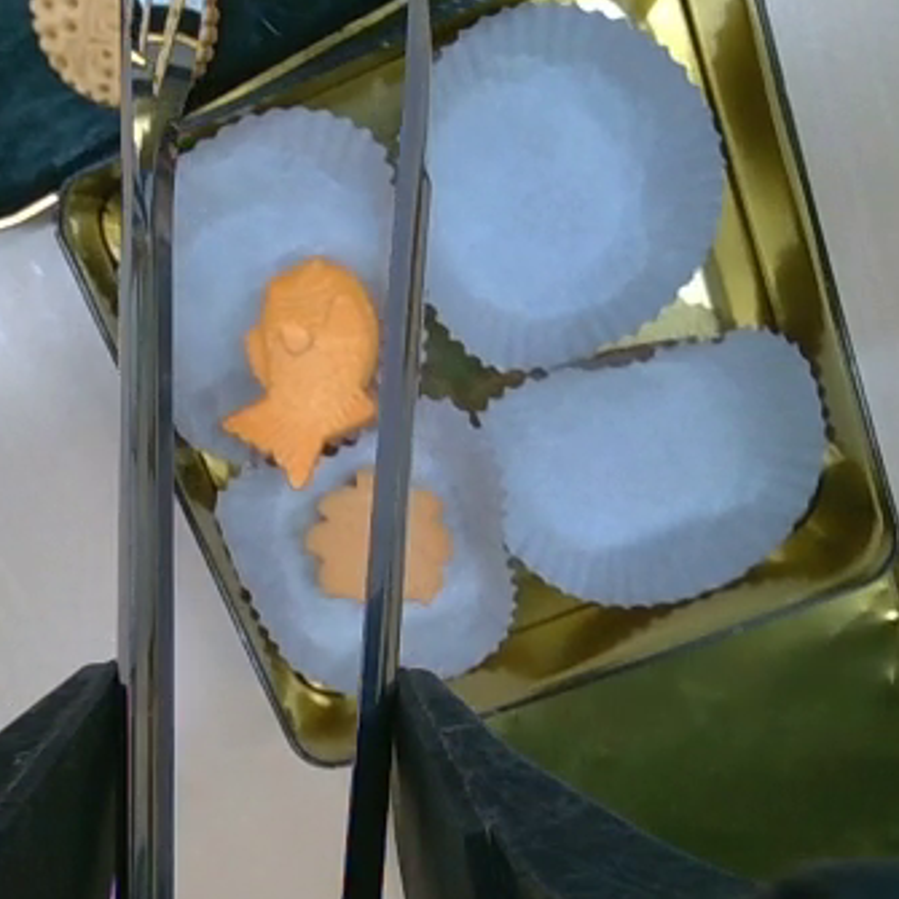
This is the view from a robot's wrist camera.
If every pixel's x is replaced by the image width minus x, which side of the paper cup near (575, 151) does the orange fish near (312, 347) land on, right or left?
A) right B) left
A) right
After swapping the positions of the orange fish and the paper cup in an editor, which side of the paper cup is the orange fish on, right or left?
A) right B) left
A) right
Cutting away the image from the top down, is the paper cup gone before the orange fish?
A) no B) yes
B) yes
